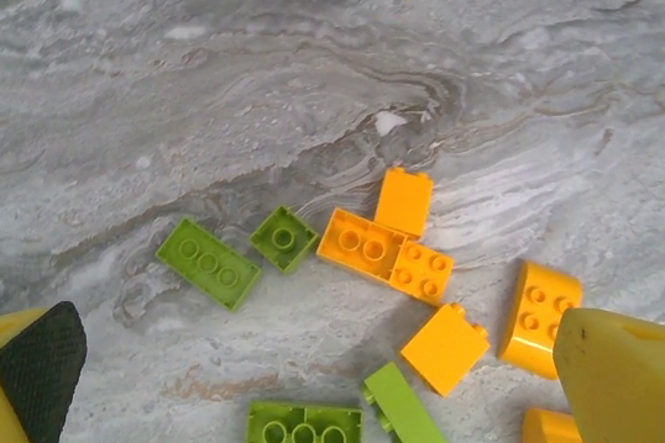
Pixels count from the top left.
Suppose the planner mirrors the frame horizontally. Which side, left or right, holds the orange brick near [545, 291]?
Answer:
left
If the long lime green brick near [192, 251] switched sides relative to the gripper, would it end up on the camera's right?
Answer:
yes
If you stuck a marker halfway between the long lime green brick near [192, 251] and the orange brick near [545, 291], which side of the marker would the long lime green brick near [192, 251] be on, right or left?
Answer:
left
